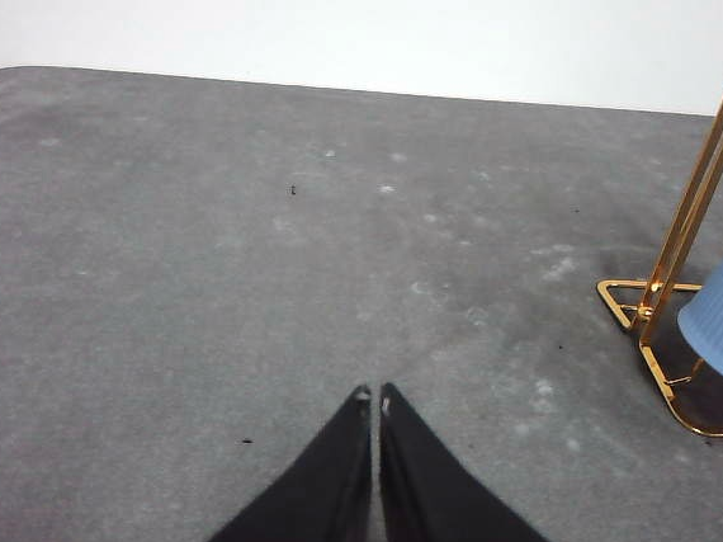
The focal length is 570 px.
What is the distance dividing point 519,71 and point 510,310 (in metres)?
0.44

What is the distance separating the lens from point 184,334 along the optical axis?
31.3 cm

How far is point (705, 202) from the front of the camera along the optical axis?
286mm

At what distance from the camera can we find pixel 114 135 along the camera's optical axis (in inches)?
20.90

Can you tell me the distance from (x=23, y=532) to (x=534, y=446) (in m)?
0.21

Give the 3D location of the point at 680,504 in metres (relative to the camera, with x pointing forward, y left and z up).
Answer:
(0.247, -0.137, -0.100)

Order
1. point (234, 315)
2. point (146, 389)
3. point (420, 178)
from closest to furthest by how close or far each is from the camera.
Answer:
point (146, 389) → point (234, 315) → point (420, 178)

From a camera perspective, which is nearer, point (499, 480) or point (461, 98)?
point (499, 480)

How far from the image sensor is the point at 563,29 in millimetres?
663

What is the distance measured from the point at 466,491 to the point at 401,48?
659 millimetres

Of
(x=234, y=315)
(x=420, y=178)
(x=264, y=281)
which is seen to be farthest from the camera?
(x=420, y=178)

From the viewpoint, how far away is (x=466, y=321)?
34.0cm

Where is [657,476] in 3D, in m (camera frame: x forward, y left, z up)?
(0.258, -0.133, -0.092)

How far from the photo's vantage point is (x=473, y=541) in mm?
70

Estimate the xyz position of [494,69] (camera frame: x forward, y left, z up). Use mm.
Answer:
(688, -159, 243)

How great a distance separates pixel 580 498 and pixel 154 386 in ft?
0.66

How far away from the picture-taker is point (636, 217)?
0.47m

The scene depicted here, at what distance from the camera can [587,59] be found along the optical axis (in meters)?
0.68

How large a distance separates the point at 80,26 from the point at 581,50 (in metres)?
0.57

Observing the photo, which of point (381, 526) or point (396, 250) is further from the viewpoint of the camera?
point (396, 250)

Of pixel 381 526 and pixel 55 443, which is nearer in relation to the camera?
pixel 381 526

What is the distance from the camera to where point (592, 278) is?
15.38 inches

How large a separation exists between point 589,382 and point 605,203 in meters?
0.24
